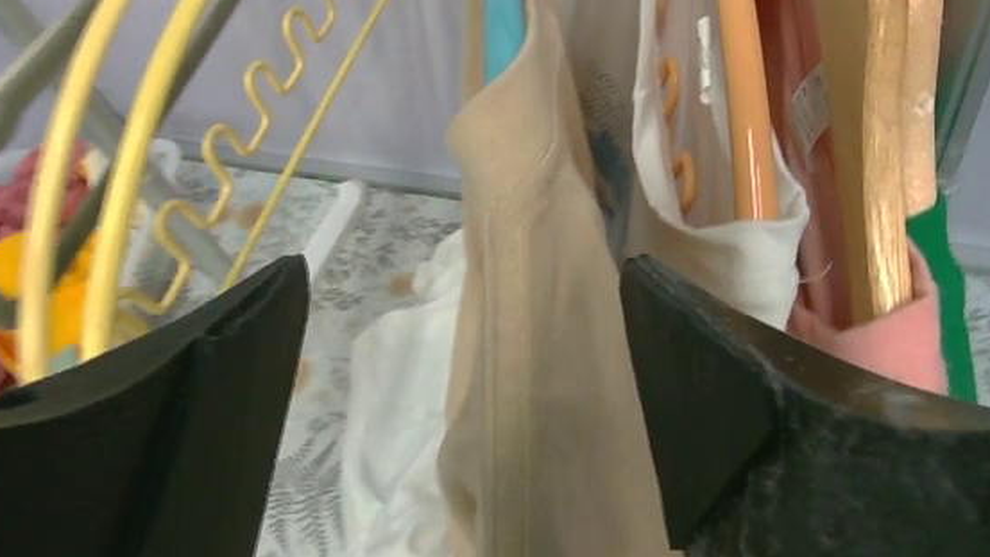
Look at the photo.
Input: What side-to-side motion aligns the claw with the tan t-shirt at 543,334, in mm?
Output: 18 millimetres to the right or so.
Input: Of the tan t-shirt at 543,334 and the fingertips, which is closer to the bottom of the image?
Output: The tan t-shirt at 543,334 is closer to the bottom edge than the fingertips.
